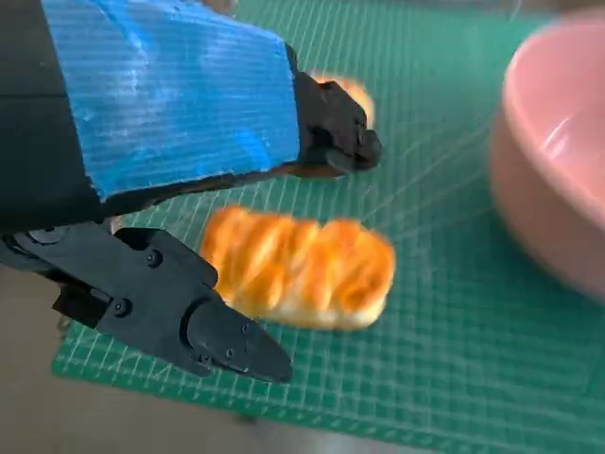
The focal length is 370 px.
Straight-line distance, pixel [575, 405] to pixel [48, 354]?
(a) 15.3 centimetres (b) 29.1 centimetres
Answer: b
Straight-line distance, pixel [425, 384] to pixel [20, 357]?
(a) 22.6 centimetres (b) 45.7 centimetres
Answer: a
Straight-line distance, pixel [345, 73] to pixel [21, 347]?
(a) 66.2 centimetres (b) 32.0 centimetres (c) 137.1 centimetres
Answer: b
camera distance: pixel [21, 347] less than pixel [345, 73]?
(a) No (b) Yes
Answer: b
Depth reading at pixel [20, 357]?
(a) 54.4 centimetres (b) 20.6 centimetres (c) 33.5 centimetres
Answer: b
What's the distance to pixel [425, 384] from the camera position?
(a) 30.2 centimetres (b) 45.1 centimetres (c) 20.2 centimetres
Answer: c
